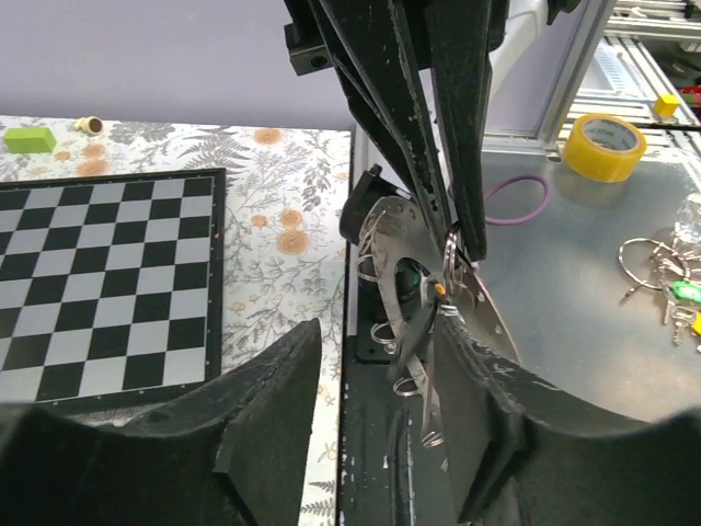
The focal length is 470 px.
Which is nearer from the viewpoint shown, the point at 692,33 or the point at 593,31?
the point at 593,31

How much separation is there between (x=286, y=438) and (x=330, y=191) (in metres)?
0.562

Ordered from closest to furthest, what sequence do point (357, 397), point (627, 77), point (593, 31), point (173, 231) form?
point (357, 397), point (173, 231), point (593, 31), point (627, 77)

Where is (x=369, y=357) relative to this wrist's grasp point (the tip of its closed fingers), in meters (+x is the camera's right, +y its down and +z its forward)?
(0.012, 0.075, 0.323)

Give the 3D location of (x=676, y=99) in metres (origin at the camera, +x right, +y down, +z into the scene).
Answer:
(0.566, -0.285, 0.778)

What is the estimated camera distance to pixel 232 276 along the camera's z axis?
0.543 metres

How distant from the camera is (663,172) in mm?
683

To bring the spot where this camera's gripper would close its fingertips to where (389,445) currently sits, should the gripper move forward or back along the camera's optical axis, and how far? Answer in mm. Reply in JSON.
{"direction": "forward", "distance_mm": 274}

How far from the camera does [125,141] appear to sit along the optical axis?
69.4 centimetres

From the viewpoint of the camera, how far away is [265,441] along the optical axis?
0.073m

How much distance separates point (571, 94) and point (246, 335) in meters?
0.558

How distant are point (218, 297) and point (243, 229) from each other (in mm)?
118

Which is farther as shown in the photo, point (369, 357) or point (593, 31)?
point (593, 31)

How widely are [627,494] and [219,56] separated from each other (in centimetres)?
73.5

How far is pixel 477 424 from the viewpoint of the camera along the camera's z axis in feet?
0.223

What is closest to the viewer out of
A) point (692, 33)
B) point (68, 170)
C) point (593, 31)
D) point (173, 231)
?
point (173, 231)

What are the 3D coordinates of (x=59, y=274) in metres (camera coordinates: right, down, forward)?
(-0.307, 0.012, 0.515)

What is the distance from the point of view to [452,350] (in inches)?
4.25

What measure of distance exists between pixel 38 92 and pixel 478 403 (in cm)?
84.6

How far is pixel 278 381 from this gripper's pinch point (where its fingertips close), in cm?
6.2

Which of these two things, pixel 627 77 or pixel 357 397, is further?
pixel 627 77

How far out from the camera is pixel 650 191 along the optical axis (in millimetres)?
653

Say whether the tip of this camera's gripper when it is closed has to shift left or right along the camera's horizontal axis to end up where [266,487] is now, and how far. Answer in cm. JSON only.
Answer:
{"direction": "left", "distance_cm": 2.2}

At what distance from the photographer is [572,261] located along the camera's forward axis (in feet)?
1.855

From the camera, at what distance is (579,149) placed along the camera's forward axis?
664 millimetres

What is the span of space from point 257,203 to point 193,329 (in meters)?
0.207

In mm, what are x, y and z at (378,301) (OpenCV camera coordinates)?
(31, 42, 511)
